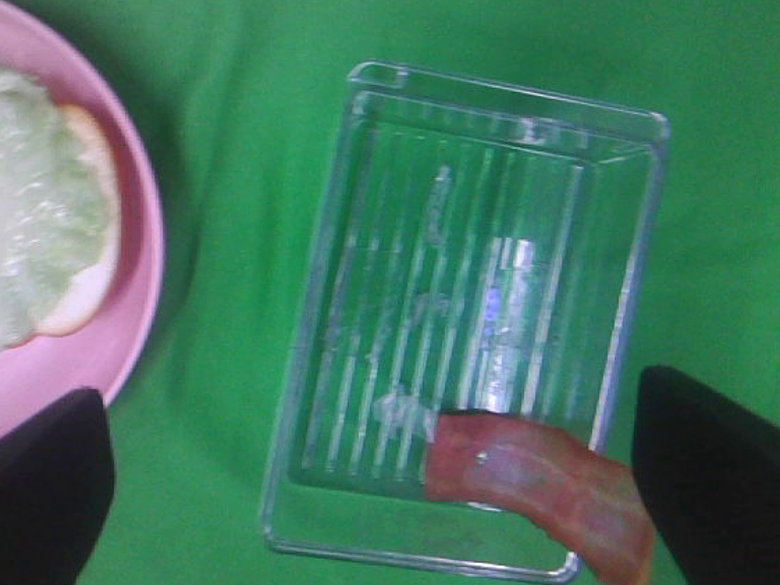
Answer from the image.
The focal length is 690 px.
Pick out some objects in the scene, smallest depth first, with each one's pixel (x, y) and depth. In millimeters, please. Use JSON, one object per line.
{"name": "bread slice", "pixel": [86, 291], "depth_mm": 284}
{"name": "clear plastic container", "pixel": [481, 243], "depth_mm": 323}

